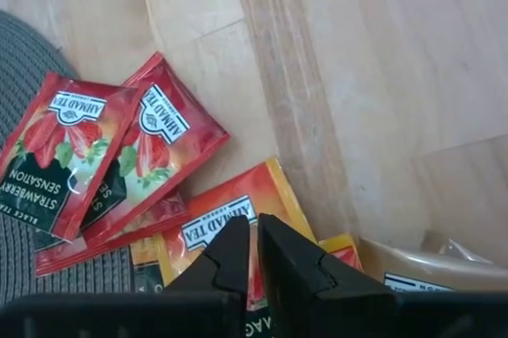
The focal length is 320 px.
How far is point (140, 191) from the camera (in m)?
0.137
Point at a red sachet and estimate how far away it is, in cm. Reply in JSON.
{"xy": [39, 184], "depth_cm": 14.4}
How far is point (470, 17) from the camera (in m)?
0.118
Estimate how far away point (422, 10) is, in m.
0.123
